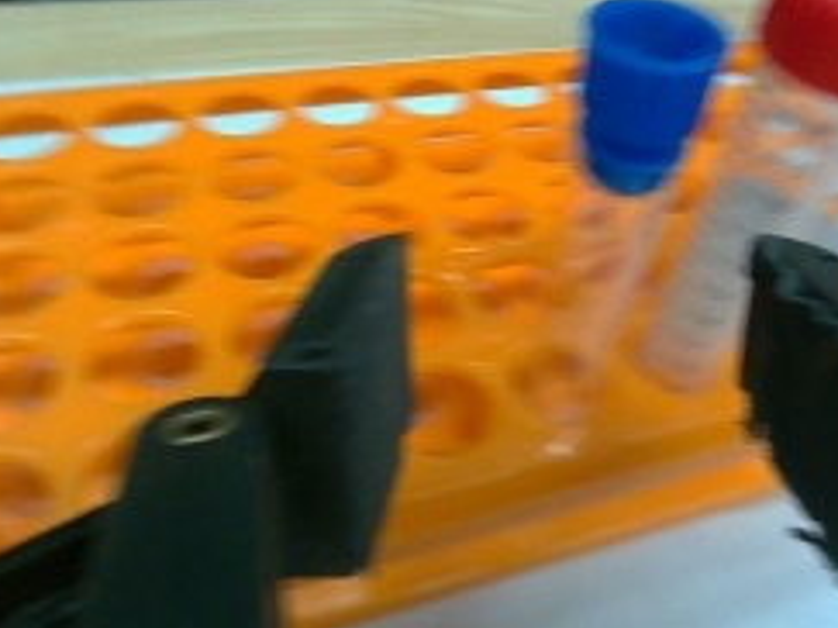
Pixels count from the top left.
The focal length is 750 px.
The estimated width of the blue cap is 13 millimeters.
Taking its longest dimension, the blue cap measures about 22 millimeters.
